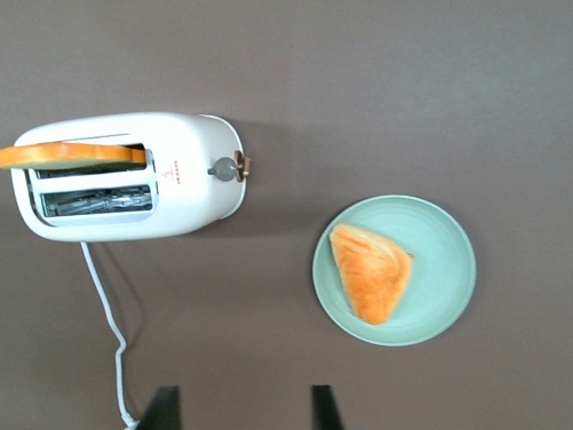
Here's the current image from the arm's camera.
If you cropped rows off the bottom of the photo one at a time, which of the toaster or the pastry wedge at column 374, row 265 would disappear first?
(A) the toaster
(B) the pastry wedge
B
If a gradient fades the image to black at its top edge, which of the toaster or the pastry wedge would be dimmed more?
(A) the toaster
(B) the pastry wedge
A
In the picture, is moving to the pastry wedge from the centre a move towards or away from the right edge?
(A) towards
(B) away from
A
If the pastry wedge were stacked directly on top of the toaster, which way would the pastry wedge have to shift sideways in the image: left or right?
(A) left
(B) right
A
